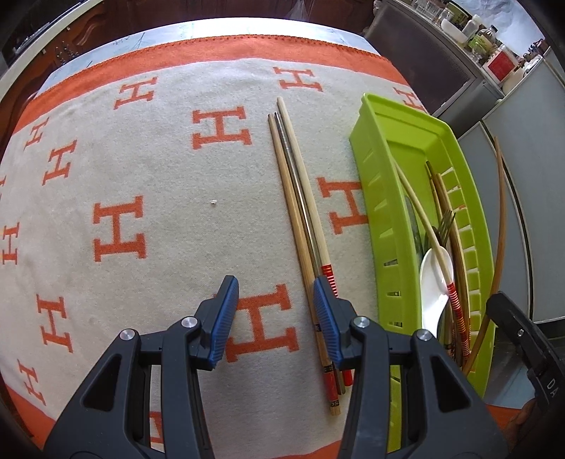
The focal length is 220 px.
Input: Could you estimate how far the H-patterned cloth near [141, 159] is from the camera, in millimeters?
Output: About 140 millimeters
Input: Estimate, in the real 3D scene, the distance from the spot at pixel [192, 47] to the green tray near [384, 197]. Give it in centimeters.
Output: About 28.2 centimeters
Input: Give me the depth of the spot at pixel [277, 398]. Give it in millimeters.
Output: About 107 millimeters
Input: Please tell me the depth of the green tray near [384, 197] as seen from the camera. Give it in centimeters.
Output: About 13.1 centimeters
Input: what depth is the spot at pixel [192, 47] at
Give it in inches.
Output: About 7.7 inches
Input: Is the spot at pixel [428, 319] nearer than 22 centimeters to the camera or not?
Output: Yes
